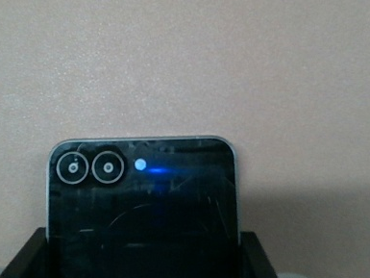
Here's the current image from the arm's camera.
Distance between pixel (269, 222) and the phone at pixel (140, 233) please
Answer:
Approx. 0.053 m.
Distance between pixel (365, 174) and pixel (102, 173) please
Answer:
Approx. 0.108 m.
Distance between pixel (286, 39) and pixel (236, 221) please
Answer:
Approx. 0.080 m.
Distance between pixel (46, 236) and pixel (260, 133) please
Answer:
Approx. 0.095 m.
